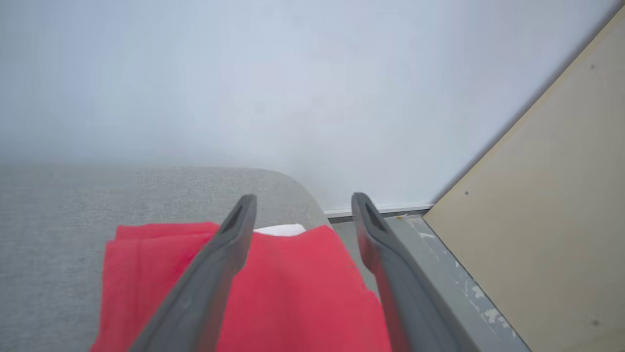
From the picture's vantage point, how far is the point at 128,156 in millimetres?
382

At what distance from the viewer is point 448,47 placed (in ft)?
1.47

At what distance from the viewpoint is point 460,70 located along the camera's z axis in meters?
0.50

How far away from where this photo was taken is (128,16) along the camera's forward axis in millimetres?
269

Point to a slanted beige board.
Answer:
[552, 210]

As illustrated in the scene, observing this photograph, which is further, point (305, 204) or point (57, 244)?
point (305, 204)

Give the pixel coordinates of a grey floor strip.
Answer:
(439, 274)

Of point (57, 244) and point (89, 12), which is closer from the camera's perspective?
point (57, 244)

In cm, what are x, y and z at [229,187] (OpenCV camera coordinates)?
(-10.4, -0.8, 30.1)

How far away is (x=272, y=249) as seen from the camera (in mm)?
210

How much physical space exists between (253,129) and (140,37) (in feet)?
0.64

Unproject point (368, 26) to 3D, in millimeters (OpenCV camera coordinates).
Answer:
(90, -268, 378)

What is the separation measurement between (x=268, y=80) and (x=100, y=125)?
25.4 centimetres

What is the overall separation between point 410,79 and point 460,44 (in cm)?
11.0

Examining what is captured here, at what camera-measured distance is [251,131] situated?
1.426 ft

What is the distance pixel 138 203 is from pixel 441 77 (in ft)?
1.88

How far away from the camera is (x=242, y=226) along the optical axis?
90 mm

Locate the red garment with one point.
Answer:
(293, 288)

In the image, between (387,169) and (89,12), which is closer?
(89,12)

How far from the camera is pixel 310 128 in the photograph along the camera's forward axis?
0.48 metres
